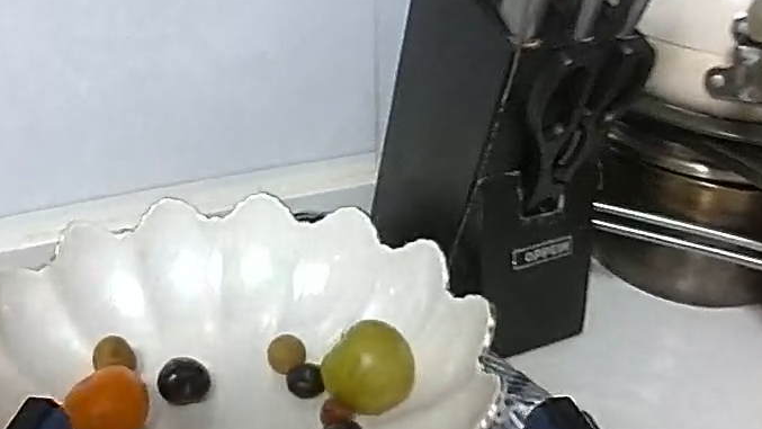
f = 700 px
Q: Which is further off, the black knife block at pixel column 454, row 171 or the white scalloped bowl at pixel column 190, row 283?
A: The white scalloped bowl, it's more distant.
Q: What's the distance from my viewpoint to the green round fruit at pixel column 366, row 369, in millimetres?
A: 342 millimetres, roughly.
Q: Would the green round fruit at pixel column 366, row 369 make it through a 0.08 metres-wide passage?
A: Yes.
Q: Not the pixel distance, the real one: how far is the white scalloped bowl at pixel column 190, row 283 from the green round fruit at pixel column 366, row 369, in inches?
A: Straight line: 6 inches.
